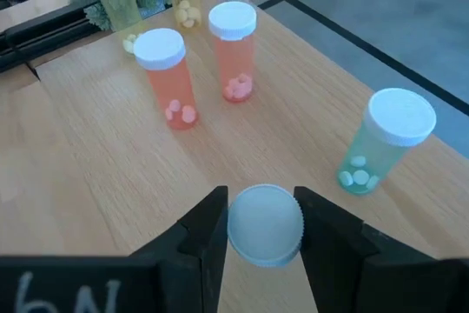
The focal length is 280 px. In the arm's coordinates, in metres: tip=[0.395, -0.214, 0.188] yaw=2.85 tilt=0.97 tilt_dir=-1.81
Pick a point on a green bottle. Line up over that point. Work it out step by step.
Green bottle: pixel (261, 223)
Where the gripper would land: (260, 203)
Gap right in the picture ≈ 0.000 m
Gap up in the picture ≈ -0.014 m
Picture right, in the arm's axes = (cos(yaw), sin(yaw)) = (cos(2.85), sin(2.85)) = (-0.958, 0.287)
Picture up, in the arm's axes = (-sin(yaw), cos(yaw)) = (-0.287, -0.958)
Move = gap right * picture right + gap up * picture up = 0.000 * (-0.958, 0.287) + (-0.014) * (-0.287, -0.958) = (0.004, 0.013) m
Target = tip + move = (0.395, -0.214) + (0.004, 0.013) = (0.399, -0.201) m
Distance to move = sqrt(0.004^2 + 0.013^2) = 0.014 m
Lined up to begin with (within 0.02 m)? 0.014 < 0.02, so yes
